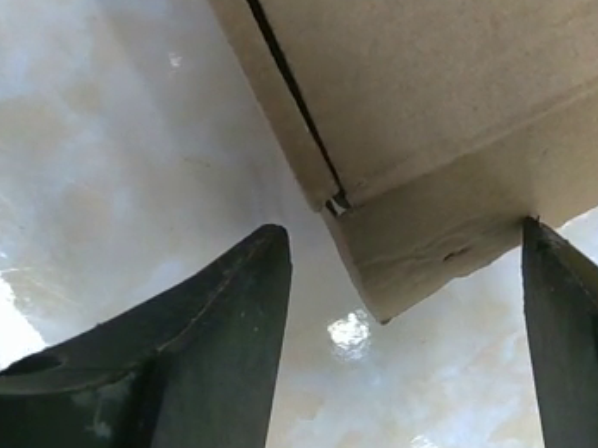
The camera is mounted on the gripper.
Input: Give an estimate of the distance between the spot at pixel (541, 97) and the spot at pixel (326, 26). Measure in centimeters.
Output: 3.8 cm
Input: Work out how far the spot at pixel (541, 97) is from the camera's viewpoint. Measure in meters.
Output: 0.107 m
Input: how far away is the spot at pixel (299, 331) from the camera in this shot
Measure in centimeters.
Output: 16.9 cm
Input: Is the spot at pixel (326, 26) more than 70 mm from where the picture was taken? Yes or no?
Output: yes
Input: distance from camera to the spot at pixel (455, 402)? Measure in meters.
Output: 0.179 m
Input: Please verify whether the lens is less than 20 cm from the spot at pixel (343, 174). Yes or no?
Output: yes
